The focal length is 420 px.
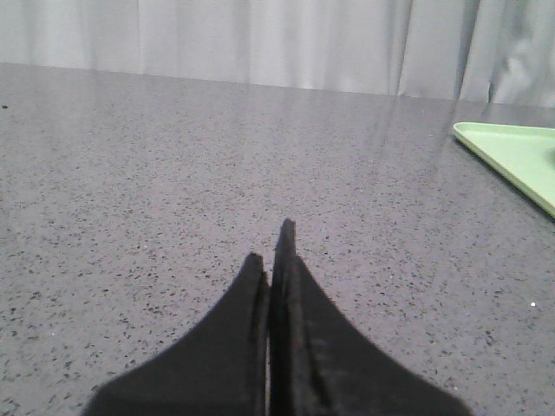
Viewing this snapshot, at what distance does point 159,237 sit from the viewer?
0.278 metres

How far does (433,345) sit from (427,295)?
0.128 feet

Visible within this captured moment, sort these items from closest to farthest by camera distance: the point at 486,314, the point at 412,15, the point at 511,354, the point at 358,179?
the point at 511,354, the point at 486,314, the point at 358,179, the point at 412,15

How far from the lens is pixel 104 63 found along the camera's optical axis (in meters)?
0.718

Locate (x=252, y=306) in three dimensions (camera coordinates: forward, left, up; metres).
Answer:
(0.089, 0.005, -0.025)

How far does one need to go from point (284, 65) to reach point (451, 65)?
286mm

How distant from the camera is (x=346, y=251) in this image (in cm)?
28.0

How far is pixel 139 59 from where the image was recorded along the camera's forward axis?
716 millimetres

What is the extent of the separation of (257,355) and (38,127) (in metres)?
0.454

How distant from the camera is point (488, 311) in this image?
239 mm

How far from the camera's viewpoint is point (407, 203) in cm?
35.6

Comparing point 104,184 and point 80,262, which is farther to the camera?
point 104,184

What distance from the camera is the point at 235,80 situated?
0.735 meters

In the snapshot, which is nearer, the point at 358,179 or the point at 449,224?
the point at 449,224

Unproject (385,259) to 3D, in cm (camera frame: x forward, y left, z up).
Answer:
(27.7, -7.0, -4.6)

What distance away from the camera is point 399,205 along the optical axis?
349 mm

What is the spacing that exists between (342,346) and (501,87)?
2.660ft

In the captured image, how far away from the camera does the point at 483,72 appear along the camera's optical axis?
741 mm

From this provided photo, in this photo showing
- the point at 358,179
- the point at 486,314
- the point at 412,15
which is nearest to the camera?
the point at 486,314

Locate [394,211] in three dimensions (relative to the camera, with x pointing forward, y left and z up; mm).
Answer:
(339, -92, -18)

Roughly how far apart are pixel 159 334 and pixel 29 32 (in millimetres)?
681

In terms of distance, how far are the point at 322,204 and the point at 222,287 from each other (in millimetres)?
129

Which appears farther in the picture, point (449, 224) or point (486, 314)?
point (449, 224)
